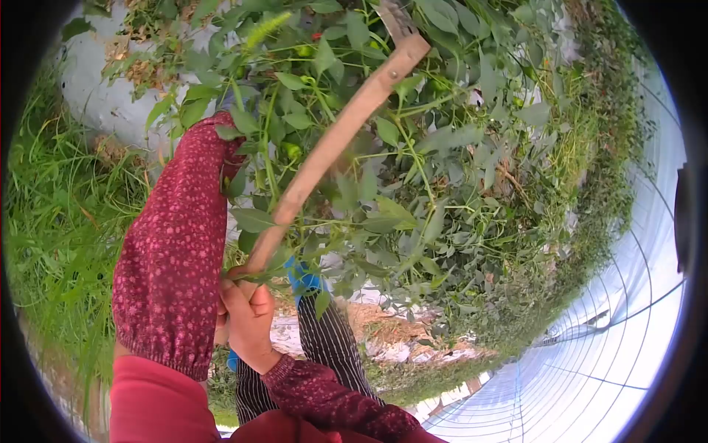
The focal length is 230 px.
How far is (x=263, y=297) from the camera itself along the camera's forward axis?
0.24 metres

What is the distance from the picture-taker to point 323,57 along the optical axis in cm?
17.4

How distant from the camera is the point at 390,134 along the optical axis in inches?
8.33

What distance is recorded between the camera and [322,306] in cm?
34.7

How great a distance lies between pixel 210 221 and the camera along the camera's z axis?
0.597ft

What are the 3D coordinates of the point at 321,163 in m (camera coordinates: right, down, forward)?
(-0.024, -0.054, 0.211)

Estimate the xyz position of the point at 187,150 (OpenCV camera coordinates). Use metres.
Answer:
(-0.165, -0.072, 0.182)

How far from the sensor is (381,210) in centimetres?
27.1

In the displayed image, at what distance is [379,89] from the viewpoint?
0.636ft

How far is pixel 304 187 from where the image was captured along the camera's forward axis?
0.700 ft

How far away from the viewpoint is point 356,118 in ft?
0.66

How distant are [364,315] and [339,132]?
105.7 cm

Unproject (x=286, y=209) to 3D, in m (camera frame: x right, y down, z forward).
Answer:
(-0.058, -0.010, 0.212)

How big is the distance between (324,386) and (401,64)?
390mm
